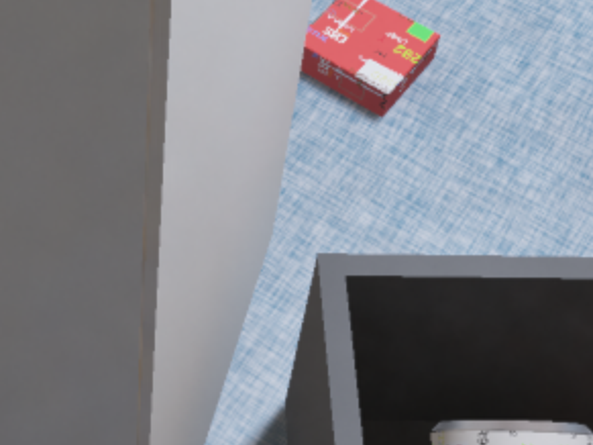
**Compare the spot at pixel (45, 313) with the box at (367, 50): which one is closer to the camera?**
The spot at pixel (45, 313) sits closer.

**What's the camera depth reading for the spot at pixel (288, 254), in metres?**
0.904m from the camera.

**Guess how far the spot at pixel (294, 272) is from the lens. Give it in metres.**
About 0.896m.

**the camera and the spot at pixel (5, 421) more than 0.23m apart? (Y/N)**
Y.

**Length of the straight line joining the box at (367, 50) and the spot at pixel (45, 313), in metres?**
Just about 0.558m.

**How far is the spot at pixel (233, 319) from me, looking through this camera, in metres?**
0.778m from the camera.

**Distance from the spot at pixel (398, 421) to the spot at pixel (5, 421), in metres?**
Looks like 0.347m.

